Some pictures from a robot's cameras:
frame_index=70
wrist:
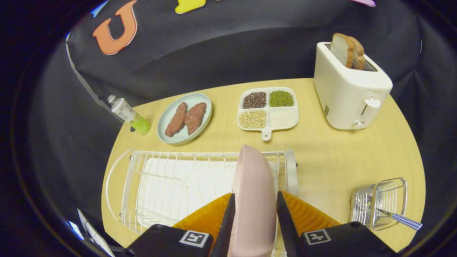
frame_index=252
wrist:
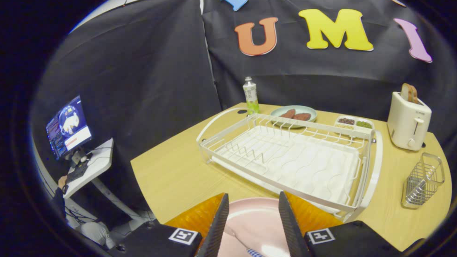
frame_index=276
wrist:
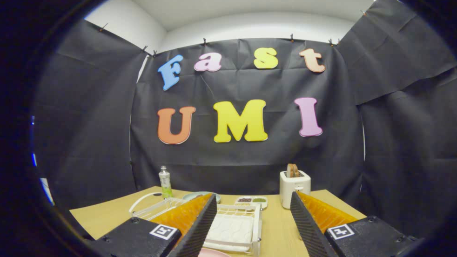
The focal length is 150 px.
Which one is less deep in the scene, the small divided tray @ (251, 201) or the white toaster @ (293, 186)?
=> The white toaster
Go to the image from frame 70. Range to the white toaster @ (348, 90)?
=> About 196 millimetres
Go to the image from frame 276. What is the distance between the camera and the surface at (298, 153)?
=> About 849 millimetres
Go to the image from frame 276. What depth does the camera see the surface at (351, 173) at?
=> About 707 millimetres
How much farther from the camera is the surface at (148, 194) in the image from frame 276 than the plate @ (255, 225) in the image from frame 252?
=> 516 millimetres
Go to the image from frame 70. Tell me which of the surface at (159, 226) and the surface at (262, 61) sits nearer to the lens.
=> The surface at (159, 226)
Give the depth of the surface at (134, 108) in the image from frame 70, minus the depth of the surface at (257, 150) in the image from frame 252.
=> 312 millimetres
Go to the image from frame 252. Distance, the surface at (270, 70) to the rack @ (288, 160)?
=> About 670 millimetres
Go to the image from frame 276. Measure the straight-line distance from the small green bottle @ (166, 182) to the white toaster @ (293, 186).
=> About 621 millimetres
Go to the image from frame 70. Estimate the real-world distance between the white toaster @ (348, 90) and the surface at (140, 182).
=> About 580 millimetres
